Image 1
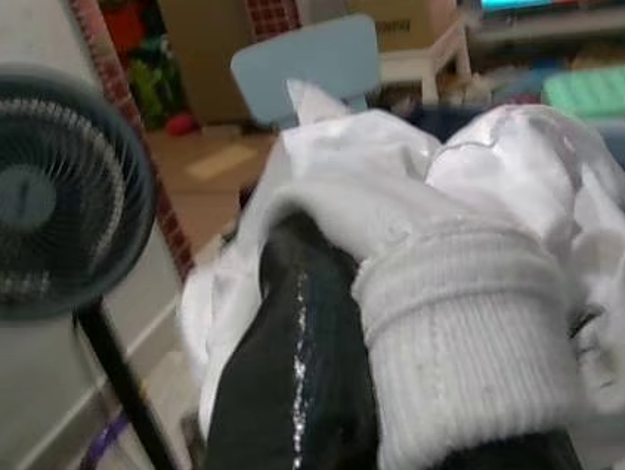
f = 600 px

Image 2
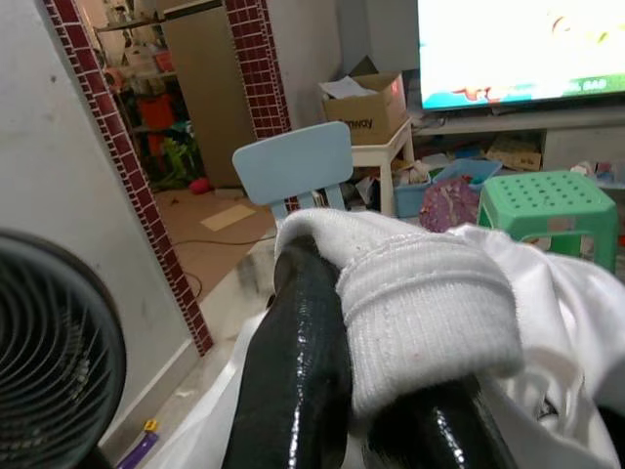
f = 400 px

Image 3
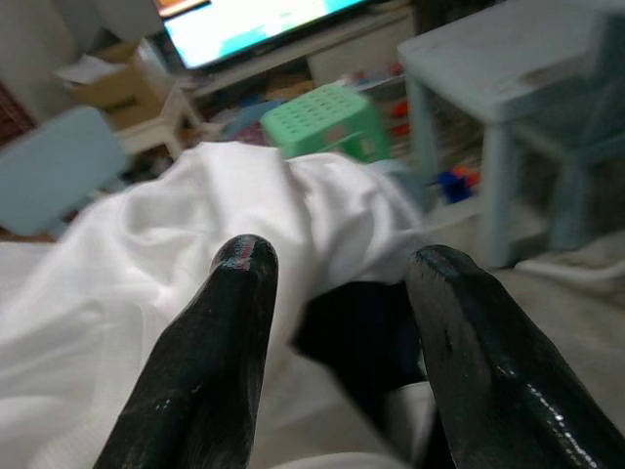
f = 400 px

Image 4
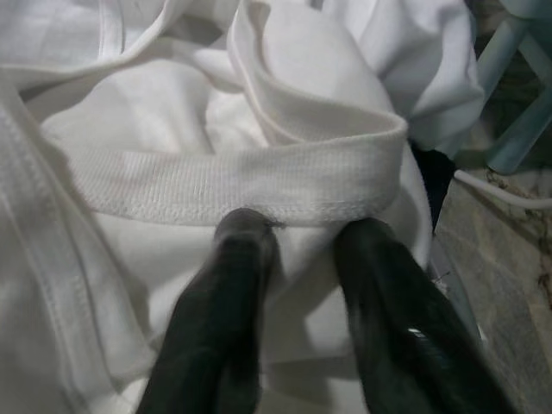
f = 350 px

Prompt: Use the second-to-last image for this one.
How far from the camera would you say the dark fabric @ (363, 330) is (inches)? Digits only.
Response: 10.8

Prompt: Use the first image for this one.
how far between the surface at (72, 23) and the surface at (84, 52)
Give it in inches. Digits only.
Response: 2.5

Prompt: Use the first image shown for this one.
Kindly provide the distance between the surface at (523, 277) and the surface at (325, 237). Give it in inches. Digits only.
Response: 1.0

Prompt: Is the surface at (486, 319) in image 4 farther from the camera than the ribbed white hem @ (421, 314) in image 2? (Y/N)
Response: Y.

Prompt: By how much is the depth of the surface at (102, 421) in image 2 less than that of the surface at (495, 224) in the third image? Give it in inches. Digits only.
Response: 22.0

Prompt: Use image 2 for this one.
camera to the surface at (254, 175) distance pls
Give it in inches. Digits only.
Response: 47.2

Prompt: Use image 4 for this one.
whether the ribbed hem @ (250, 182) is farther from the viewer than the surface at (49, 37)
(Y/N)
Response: N.

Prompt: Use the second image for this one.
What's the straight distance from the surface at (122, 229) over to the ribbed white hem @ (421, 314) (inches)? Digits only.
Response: 44.2

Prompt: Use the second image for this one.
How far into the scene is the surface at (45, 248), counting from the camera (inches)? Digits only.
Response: 13.8

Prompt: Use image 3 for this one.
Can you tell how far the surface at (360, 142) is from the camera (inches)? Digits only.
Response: 38.9

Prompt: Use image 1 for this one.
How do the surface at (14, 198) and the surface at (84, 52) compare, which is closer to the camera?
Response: surface at (14, 198)

